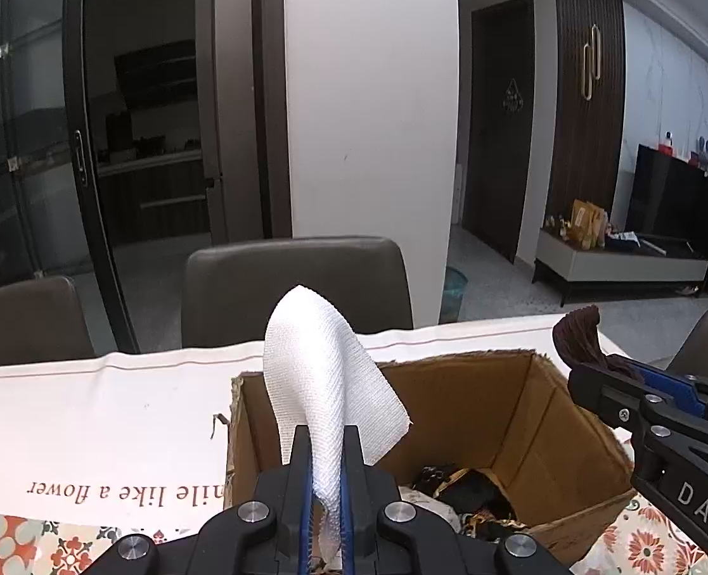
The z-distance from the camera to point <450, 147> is 1.32 meters.
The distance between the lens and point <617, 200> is 2.43 meters.
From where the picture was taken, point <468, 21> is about 2.85 meters away.
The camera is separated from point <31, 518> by 0.24 meters.
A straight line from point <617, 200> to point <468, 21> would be 2.00 meters long.
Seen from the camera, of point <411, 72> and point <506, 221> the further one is point <506, 221>.
